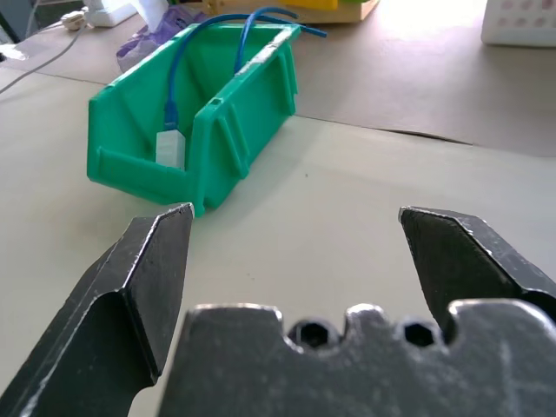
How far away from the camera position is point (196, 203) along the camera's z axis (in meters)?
0.238

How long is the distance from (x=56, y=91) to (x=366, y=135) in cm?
48.9

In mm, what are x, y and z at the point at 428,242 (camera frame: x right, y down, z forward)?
(40, 9, 88)

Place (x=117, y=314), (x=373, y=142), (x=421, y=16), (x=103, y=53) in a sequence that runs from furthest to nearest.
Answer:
1. (x=103, y=53)
2. (x=421, y=16)
3. (x=373, y=142)
4. (x=117, y=314)

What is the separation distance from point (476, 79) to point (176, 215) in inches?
13.17

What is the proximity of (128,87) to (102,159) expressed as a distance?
0.217ft

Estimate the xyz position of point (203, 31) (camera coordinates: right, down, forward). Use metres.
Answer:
(-0.067, -0.170, 0.328)

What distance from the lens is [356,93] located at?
345 mm

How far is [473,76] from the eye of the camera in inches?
12.61

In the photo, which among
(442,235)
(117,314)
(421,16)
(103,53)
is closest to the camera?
(117,314)

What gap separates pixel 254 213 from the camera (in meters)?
0.262

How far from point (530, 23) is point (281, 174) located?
10.96 inches

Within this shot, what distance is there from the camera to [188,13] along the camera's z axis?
47.6cm

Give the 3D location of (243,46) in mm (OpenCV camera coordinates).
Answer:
(-25, -136, 288)

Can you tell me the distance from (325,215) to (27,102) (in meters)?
0.523

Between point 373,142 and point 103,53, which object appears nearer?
point 373,142

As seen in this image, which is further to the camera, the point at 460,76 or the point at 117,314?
the point at 460,76

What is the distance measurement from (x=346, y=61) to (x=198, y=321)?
396mm

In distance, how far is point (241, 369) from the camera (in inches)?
1.85

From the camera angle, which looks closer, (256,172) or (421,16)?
(256,172)

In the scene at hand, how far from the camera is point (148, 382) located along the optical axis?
0.071 meters

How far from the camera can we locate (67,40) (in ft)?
2.181

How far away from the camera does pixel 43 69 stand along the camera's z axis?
598 millimetres
